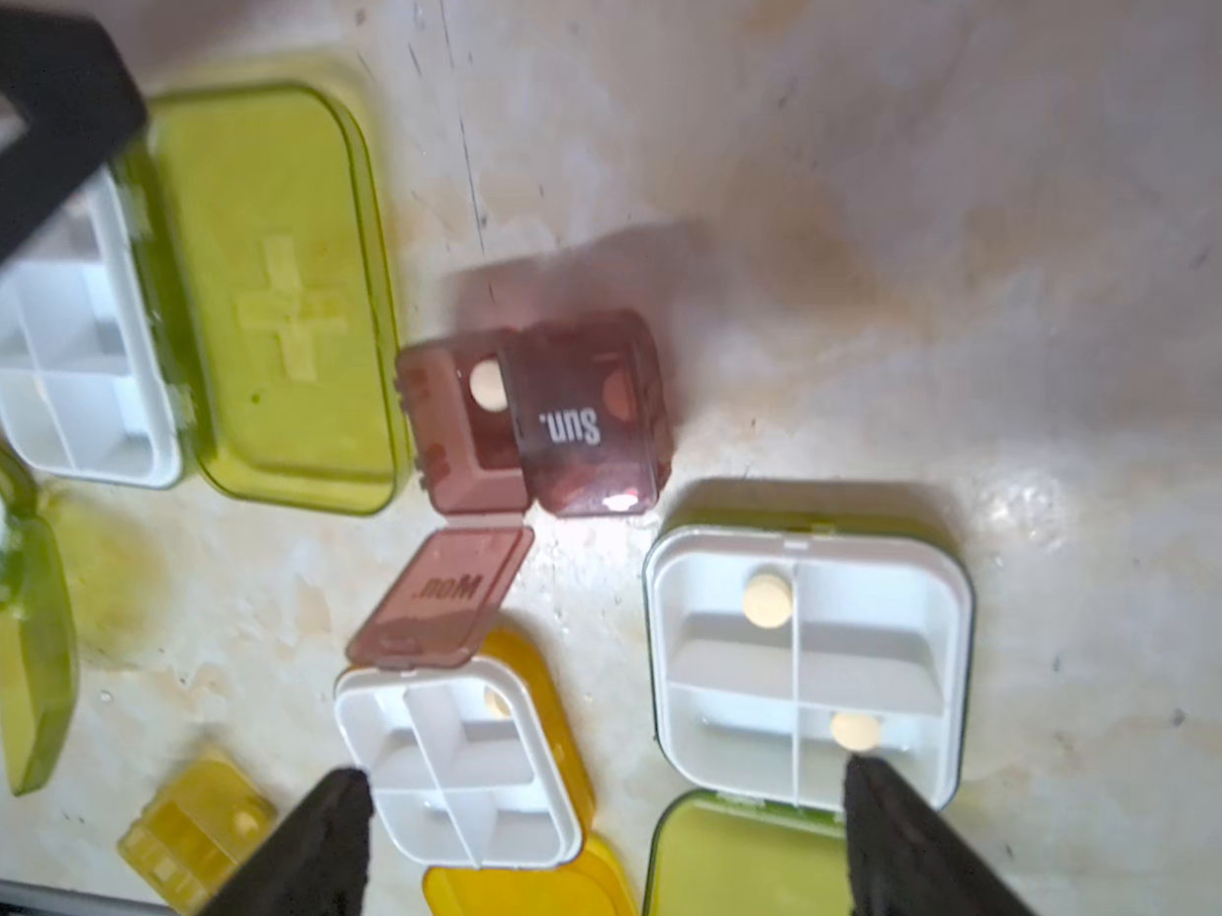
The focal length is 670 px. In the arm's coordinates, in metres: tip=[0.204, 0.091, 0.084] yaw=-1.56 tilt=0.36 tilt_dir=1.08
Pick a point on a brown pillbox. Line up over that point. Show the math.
Brown pillbox: pixel (536, 421)
Where the gripper would land: (688, 592)
Gap right in the image ~ -0.032 m
Gap up in the image ~ 0.039 m
Image right, in the arm's axes = (cos(yaw), sin(yaw)) = (cos(-1.56), sin(-1.56)) = (0.011, -1.000)
Image up, in the arm's axes = (-sin(yaw), cos(yaw)) = (1.000, 0.011)
Move = gap right * image right + gap up * image up = -0.032 * (0.011, -1.000) + 0.039 * (1.000, 0.011) = (0.039, 0.032) m
Goal = tip + move = (0.204, 0.091) + (0.039, 0.032) = (0.243, 0.123) m
Distance to move = sqrt(0.039**2 + 0.032**2) = 0.050 m
Lined up already (within 0.02 m)? 0.050 >= 0.02, so no
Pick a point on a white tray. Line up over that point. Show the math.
White tray: pixel (804, 651)
Where the gripper would land: (688, 592)
Gap right in the image ~ 0.027 m
Gap up in the image ~ -0.009 m
Image right, in the arm's axes = (cos(yaw), sin(yaw)) = (cos(-1.56), sin(-1.56)) = (0.011, -1.000)
Image up, in the arm's axes = (-sin(yaw), cos(yaw)) = (1.000, 0.011)
Move = gap right * image right + gap up * image up = 0.027 * (0.011, -1.000) + (-0.009) * (1.000, 0.011) = (-0.009, -0.027) m
Goal = tip + move = (0.204, 0.091) + (-0.009, -0.027) = (0.195, 0.064) m
Distance to move = sqrt((-0.009)**2 + (-0.027)**2) = 0.028 m
Lined up already (within 0.02 m)? 0.028 >= 0.02, so no
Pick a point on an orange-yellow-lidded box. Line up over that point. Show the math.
Orange-yellow-lidded box: pixel (466, 775)
Where the gripper would land: (688, 592)
Gap right in the image ~ -0.062 m
Gap up in the image ~ -0.064 m
Image right, in the arm's axes = (cos(yaw), sin(yaw)) = (cos(-1.56), sin(-1.56)) = (0.011, -1.000)
Image up, in the arm's axes = (-sin(yaw), cos(yaw)) = (1.000, 0.011)
Move = gap right * image right + gap up * image up = -0.062 * (0.011, -1.000) + (-0.064) * (1.000, 0.011) = (-0.065, 0.061) m
Goal = tip + move = (0.204, 0.091) + (-0.065, 0.061) = (0.139, 0.152) m
Distance to move = sqrt((-0.065)**2 + 0.061**2) = 0.089 m
Lined up already (within 0.02 m)? 0.089 >= 0.02, so no
